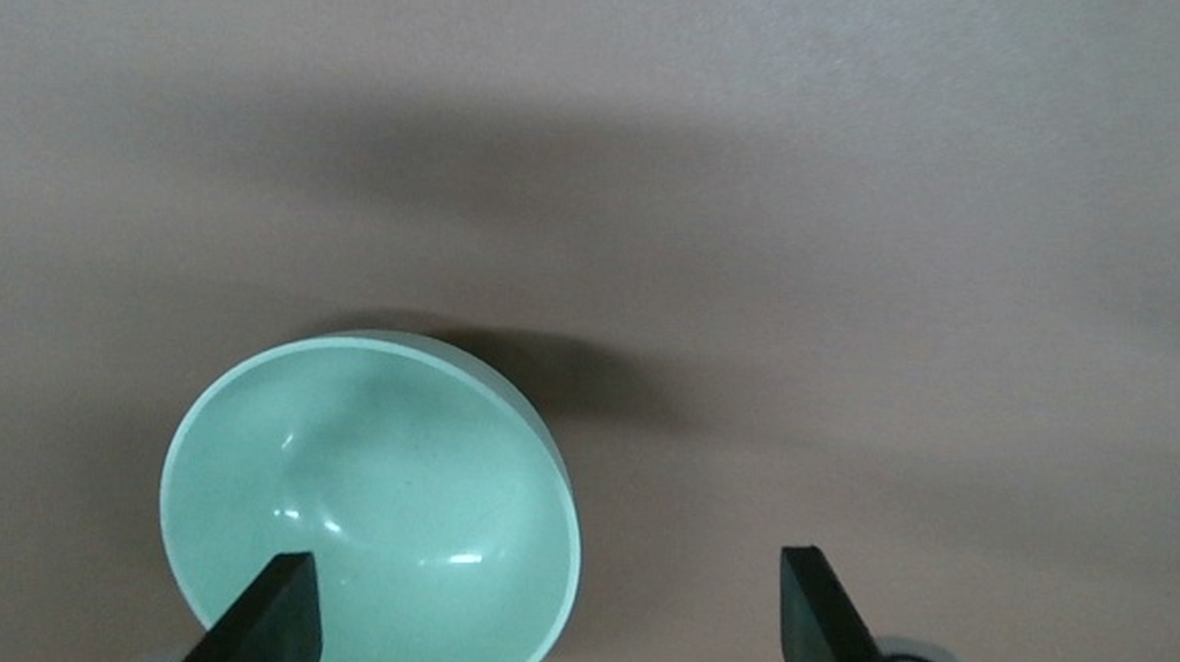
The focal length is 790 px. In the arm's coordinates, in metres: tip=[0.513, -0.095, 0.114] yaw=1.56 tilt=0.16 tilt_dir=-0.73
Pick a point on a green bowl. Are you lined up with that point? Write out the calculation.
Green bowl: at (376, 451)
Spot straight below the gripper: (604, 363)
Error right in the image ≈ -0.085 m
Error up in the image ≈ -0.034 m
Image right, in the arm's axes = (cos(yaw), sin(yaw)) = (cos(1.56), sin(1.56)) = (0.011, 1.000)
Image up, in the arm's axes = (-sin(yaw), cos(yaw)) = (-1.000, 0.011)
Move = error right * image right + error up * image up = -0.085 * (0.011, 1.000) + (-0.034) * (-1.000, 0.011) = (0.033, -0.085) m
Target = tip + move = (0.513, -0.095) + (0.033, -0.085) = (0.546, -0.180) m
Distance to move = sqrt(0.033^2 + (-0.085)^2) = 0.091 m
Lined up (within 0.02 m)? 0.091 >= 0.02, so no
